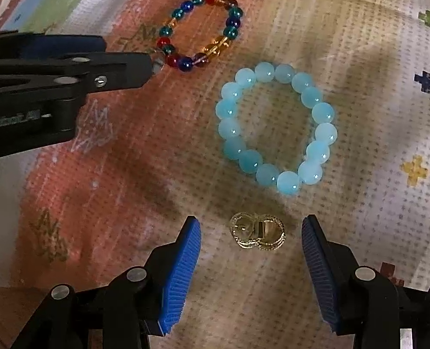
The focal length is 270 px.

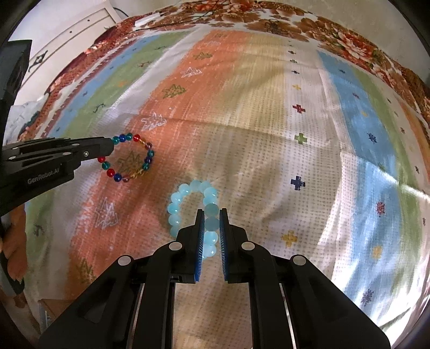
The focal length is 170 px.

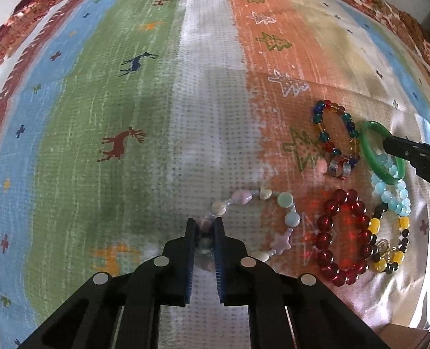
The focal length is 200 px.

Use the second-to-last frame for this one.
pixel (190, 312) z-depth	10.9 centimetres
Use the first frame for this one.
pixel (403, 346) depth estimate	8.6 centimetres
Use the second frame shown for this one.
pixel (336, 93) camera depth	21.1 centimetres
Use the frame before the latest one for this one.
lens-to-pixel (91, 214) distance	15.4 centimetres
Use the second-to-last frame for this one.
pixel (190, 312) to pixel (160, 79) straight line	34.1 centimetres
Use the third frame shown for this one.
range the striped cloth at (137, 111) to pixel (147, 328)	13.8 centimetres
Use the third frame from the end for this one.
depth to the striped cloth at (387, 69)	12.0 centimetres
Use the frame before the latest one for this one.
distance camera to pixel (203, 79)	23.9 centimetres
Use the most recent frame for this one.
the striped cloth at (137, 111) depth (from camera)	13.4 centimetres
